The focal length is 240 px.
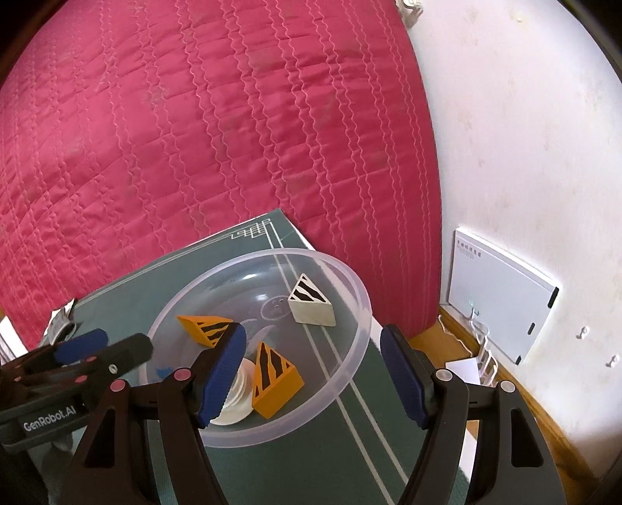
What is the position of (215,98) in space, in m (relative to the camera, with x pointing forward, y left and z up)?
(0.381, 0.200, 0.343)

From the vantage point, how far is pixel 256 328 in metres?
0.227

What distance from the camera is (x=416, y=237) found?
2.273 ft

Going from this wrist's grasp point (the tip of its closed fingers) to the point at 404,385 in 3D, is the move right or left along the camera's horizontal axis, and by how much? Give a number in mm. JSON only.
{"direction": "right", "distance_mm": 34}

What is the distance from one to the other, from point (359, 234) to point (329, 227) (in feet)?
0.292

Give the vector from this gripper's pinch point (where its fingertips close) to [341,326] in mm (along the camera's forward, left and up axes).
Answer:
(79, -25, -19)

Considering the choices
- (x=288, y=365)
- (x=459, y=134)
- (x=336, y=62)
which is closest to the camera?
(x=288, y=365)

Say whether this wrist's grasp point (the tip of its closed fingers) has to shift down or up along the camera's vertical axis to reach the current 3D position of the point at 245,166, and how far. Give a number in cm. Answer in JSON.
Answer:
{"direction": "up", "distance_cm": 24.4}

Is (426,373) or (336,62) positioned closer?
(426,373)

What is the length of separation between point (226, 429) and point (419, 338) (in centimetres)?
96.2

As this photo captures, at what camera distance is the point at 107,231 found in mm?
413

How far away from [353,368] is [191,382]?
10.0cm

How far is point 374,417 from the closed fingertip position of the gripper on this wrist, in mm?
79

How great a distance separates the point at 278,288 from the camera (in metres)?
0.276

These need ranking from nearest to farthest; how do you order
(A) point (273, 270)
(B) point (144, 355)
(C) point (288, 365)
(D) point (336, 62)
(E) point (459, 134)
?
(B) point (144, 355)
(C) point (288, 365)
(A) point (273, 270)
(D) point (336, 62)
(E) point (459, 134)

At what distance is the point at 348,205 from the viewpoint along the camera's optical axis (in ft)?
1.886

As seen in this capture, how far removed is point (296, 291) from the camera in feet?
0.715

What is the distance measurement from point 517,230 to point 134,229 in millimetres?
949

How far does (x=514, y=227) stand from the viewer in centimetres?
46.0

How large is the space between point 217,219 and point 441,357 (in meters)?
0.924

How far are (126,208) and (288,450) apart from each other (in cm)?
55.7

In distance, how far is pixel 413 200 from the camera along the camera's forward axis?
0.630m

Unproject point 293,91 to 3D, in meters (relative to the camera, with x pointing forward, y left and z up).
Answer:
(0.426, 0.040, 0.374)

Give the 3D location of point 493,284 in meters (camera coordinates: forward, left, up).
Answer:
(0.573, -0.552, -0.066)

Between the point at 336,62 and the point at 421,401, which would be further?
the point at 336,62

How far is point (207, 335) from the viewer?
210mm
